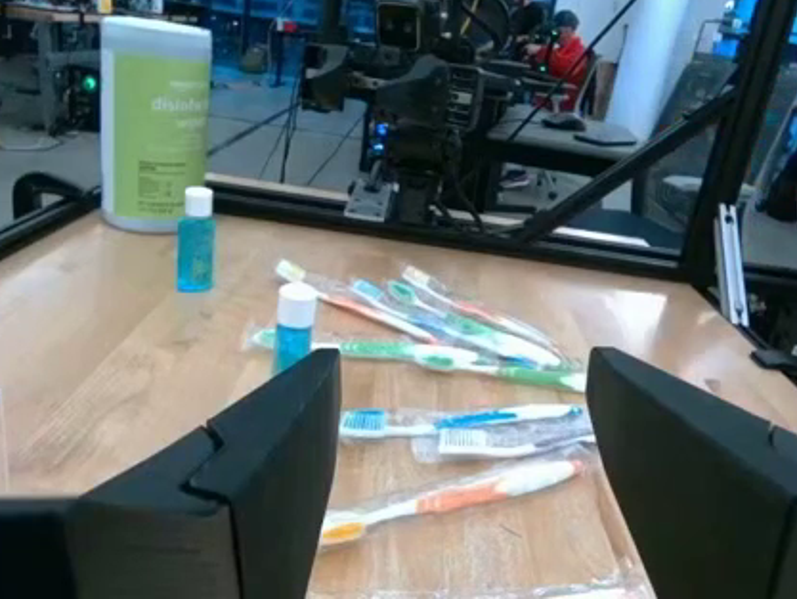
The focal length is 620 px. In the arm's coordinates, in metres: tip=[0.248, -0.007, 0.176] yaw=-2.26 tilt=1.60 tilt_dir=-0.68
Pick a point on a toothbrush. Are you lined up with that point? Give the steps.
Toothbrush: at (520, 481)
Going straight down, the gripper lands: below the image
Offset right in the image: about 0.082 m
Offset up in the image: about 0.209 m
Image right, in the arm's axes = (cos(yaw), sin(yaw)) = (cos(-2.26), sin(-2.26)) = (-0.636, -0.772)
Image up, in the arm's axes = (-sin(yaw), cos(yaw)) = (0.772, -0.636)
Move = offset right * image right + offset up * image up = 0.082 * (-0.636, -0.772) + 0.209 * (0.772, -0.636) = (0.109, -0.196) m
Target = tip + move = (0.248, -0.007) + (0.109, -0.196) = (0.357, -0.203) m
Distance to move = sqrt(0.109^2 + (-0.196)^2) = 0.224 m
Lined up (within 0.02 m)? 0.224 >= 0.02, so no
